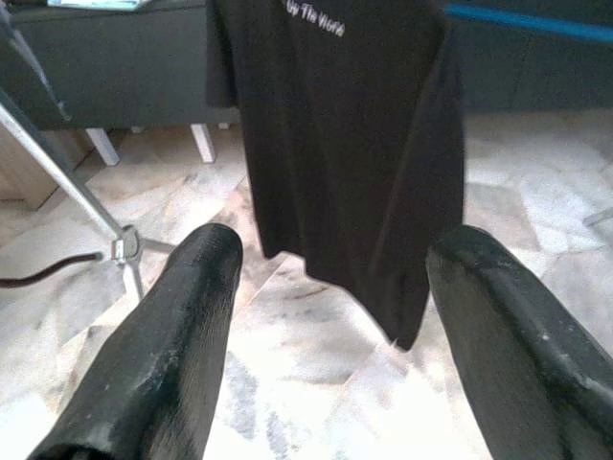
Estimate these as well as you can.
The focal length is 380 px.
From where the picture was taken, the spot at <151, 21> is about 94.0 centimetres away.
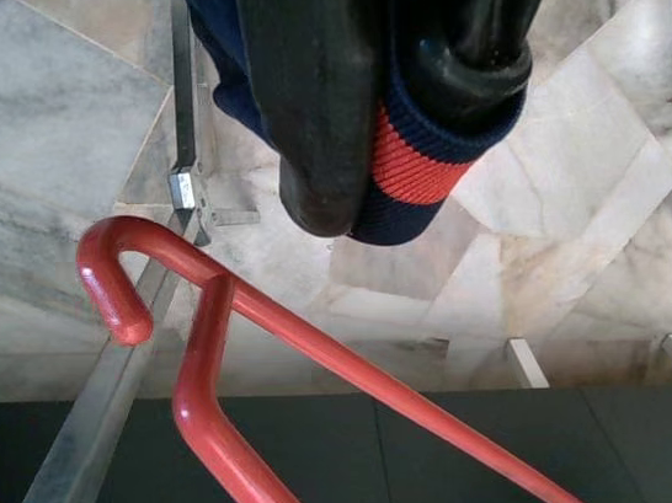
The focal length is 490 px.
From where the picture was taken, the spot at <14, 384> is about 99.9 centimetres away.
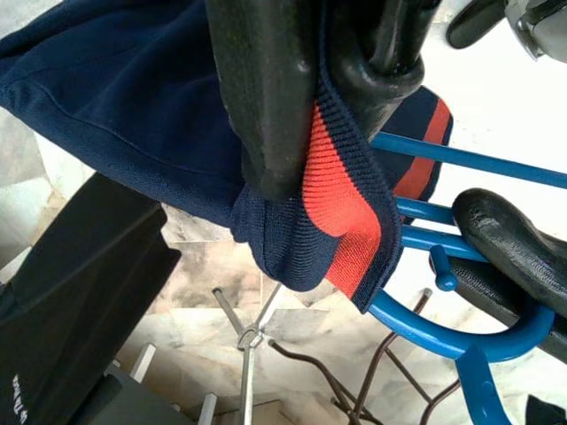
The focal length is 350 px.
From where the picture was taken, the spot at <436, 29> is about 74.4 centimetres away.
